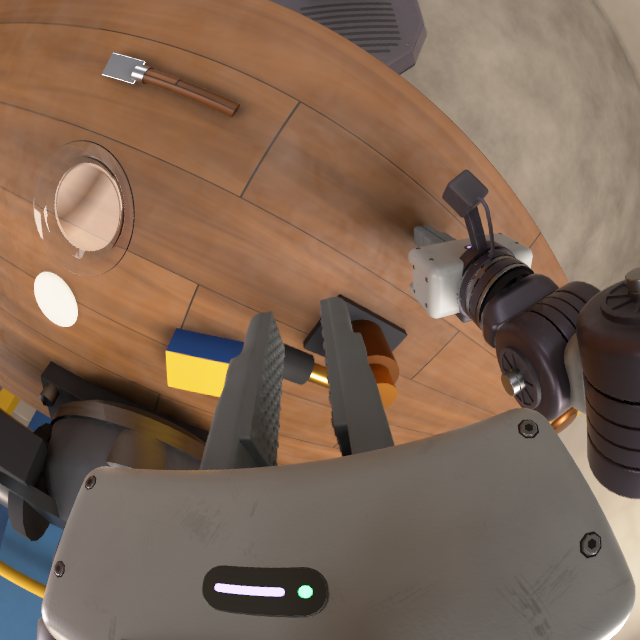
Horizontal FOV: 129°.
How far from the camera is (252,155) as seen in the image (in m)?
0.251

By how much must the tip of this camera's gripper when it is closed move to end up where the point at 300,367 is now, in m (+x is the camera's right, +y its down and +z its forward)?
(-0.008, 0.048, 0.109)

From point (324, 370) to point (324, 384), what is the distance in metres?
0.014

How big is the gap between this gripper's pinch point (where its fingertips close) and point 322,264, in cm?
19.6

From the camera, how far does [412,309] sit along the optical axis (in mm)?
383

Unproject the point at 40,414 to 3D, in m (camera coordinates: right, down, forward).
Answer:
(-1.642, 0.555, 1.018)

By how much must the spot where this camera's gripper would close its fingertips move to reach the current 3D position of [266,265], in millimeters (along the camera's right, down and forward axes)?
(-53, -59, 179)

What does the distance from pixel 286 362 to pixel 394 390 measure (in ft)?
0.423

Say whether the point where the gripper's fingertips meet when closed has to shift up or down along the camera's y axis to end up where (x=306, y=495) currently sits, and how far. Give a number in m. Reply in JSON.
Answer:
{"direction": "down", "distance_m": 0.033}

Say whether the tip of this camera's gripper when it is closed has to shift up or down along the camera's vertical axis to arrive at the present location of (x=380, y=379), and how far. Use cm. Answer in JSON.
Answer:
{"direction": "down", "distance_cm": 6.9}

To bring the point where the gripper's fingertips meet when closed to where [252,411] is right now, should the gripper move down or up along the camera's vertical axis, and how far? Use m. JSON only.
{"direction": "down", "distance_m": 0.031}

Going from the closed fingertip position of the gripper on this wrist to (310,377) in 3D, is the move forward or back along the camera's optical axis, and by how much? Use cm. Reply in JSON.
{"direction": "forward", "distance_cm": 12.1}

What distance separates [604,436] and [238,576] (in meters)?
0.133

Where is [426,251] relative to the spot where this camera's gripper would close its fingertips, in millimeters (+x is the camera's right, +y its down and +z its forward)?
(99, -52, 75)

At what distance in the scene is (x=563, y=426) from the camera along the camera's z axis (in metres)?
1.171

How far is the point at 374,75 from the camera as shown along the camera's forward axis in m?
0.210

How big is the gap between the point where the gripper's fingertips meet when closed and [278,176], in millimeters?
192

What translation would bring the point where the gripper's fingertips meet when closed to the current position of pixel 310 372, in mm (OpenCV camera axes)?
(1, 54, 113)

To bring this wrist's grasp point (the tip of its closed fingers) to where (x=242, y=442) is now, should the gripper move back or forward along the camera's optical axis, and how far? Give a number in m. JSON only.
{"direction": "back", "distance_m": 0.077}

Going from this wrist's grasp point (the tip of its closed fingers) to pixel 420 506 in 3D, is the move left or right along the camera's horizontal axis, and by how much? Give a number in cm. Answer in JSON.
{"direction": "right", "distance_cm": 2.4}
